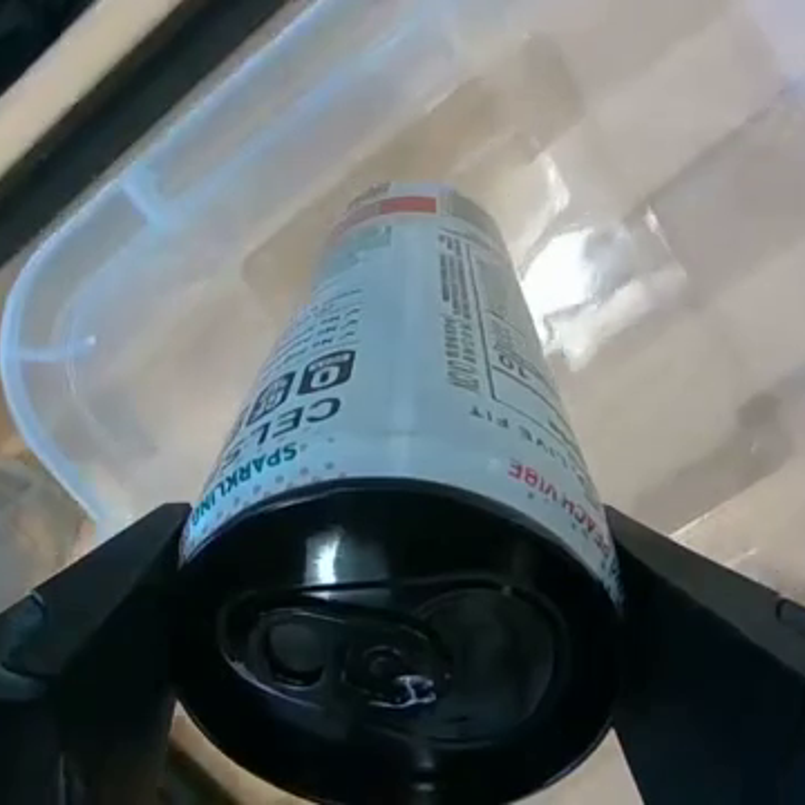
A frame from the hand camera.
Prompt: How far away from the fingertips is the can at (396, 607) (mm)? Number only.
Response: 32

